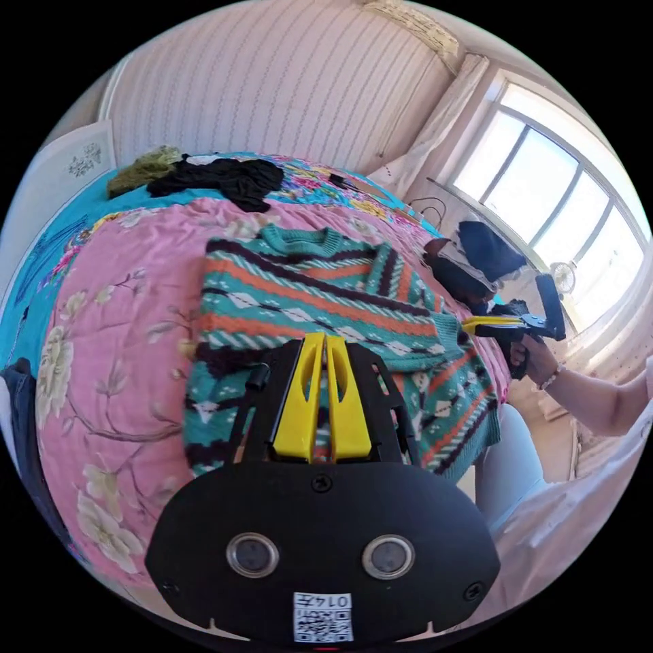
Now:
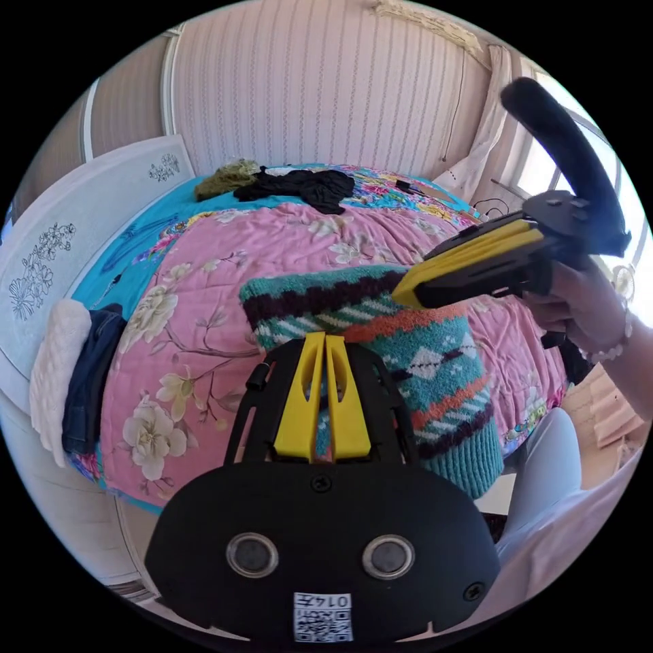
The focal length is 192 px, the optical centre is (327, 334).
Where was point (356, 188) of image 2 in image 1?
[286, 180]
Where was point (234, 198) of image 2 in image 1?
[146, 194]
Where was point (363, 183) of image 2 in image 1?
[294, 175]
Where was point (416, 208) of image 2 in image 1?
[350, 205]
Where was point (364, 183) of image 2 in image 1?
[294, 175]
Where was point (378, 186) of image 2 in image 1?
[310, 179]
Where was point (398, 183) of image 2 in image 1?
[331, 177]
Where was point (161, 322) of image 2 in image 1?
[62, 386]
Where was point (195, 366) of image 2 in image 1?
[109, 456]
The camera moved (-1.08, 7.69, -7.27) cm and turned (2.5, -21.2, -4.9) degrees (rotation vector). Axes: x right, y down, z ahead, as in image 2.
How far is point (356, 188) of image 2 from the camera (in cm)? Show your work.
Match in image 1: (286, 180)
Lens distortion: too large to triangulate
Depth by eye ≈ 86.5 cm
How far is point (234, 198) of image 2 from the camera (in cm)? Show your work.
Match in image 1: (146, 194)
Lens distortion: too large to triangulate
Depth by eye ≈ 69.5 cm
